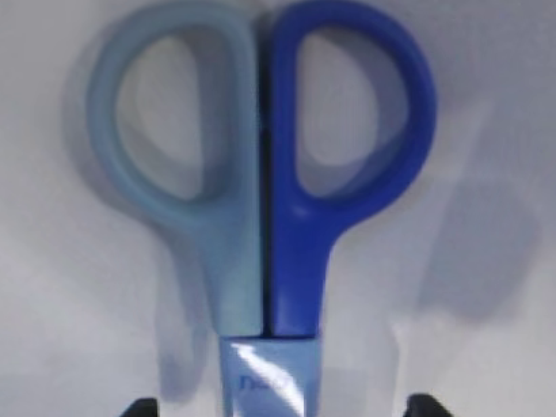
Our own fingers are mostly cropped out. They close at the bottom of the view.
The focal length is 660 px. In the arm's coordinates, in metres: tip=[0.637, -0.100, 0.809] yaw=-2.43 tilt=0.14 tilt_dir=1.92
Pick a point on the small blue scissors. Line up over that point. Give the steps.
Small blue scissors: at (263, 254)
Spot straight below the gripper: (278, 412)
Offset right in the image: about -0.003 m
Offset up in the image: about 0.030 m
Image right, in the arm's axes = (cos(yaw), sin(yaw)) = (cos(-2.43), sin(-2.43)) = (-0.757, -0.653)
Image up, in the arm's axes = (-sin(yaw), cos(yaw)) = (0.653, -0.757)
Move = offset right * image right + offset up * image up = -0.003 * (-0.757, -0.653) + 0.030 * (0.653, -0.757) = (0.022, -0.021) m
Goal = tip + move = (0.637, -0.100) + (0.022, -0.021) = (0.659, -0.121) m
Length of the move = sqrt(0.022^2 + (-0.021)^2) = 0.030 m
Lined up already (within 0.02 m)? 0.030 >= 0.02, so no
